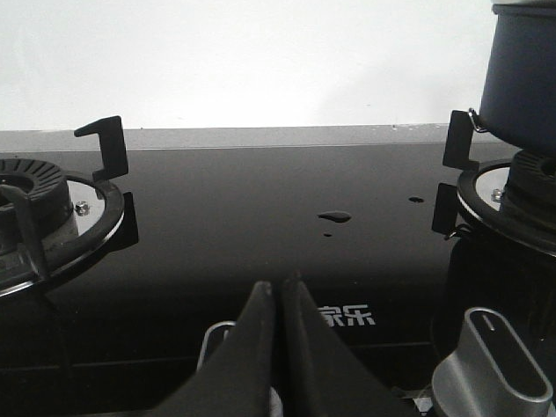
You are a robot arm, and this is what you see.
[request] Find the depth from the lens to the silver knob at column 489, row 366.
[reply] The depth is 15.3 centimetres.
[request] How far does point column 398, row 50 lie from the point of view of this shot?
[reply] Close to 50.8 centimetres.
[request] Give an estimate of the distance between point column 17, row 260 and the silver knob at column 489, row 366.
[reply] They're about 25.3 centimetres apart.
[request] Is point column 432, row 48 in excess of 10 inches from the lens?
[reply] yes
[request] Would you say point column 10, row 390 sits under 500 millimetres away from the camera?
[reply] yes
